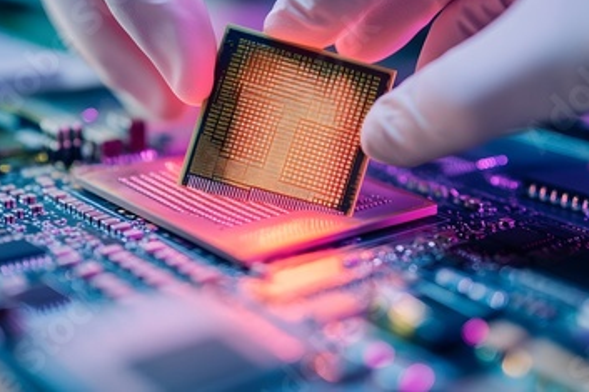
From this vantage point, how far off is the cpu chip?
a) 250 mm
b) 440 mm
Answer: a
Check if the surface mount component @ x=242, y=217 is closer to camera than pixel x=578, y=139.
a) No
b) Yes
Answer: b
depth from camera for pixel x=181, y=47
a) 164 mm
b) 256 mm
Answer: b
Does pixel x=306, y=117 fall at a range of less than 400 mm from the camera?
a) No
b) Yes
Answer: b
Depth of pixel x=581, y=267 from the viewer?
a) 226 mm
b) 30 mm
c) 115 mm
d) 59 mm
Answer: a
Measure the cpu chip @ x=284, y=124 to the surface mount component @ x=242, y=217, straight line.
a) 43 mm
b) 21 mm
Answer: b
